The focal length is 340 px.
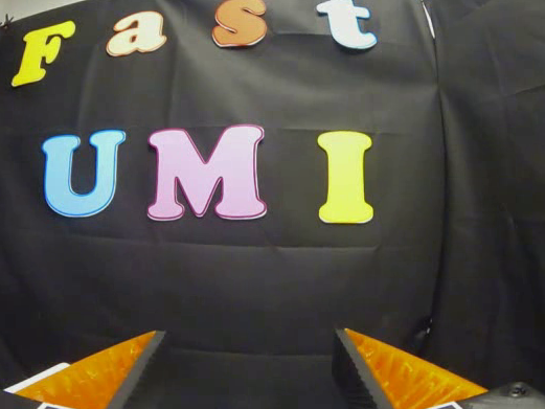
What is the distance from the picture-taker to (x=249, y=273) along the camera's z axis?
0.93m

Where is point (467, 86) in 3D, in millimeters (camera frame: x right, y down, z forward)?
(611, -418, 885)

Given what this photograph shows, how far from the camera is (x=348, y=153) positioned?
97.2 centimetres

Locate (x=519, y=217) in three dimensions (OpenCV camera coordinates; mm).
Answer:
(626, 38, 705)

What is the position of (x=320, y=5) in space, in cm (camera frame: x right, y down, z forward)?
(18.6, -83.5, 105.2)

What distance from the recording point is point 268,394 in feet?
2.96

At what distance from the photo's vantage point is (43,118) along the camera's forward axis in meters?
1.00

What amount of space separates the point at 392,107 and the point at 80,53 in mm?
1158

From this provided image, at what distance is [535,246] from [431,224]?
348 millimetres

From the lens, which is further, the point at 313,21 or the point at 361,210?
the point at 313,21

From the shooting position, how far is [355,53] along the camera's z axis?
1022 mm

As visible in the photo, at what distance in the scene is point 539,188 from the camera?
64.7 cm

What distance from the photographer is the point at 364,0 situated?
1.06 meters

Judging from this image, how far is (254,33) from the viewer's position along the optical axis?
104.1cm

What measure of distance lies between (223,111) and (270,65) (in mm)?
239

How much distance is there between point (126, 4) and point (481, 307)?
175.0 centimetres

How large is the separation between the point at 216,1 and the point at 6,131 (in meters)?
0.99

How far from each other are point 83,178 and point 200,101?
1.528ft

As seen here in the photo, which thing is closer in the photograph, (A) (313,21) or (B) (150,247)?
(B) (150,247)

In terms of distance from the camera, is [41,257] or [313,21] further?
[313,21]

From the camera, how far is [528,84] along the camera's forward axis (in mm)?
655
